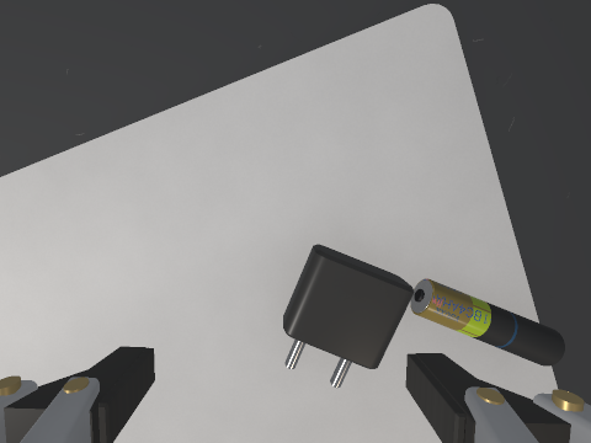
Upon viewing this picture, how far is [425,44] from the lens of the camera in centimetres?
11.3

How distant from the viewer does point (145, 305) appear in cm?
12.1

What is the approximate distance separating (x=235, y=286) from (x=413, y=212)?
76 mm

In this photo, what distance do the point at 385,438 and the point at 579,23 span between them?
6.90 inches

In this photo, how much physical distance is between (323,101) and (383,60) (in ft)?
0.085

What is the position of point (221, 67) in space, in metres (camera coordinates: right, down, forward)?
(-0.029, -0.060, 0.113)

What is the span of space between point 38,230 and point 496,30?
0.195 metres

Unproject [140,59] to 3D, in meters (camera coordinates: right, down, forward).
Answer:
(-0.061, -0.063, 0.112)

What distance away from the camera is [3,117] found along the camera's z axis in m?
0.112

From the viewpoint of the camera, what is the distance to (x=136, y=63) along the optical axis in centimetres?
11.2

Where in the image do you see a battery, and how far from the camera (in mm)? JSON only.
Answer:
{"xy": [488, 323], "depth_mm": 111}

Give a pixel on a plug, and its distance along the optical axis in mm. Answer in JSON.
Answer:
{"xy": [345, 310], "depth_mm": 105}

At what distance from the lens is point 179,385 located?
4.97 inches

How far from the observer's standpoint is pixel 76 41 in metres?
0.110

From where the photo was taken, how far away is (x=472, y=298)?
0.115 metres

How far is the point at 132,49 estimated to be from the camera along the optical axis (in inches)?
4.37
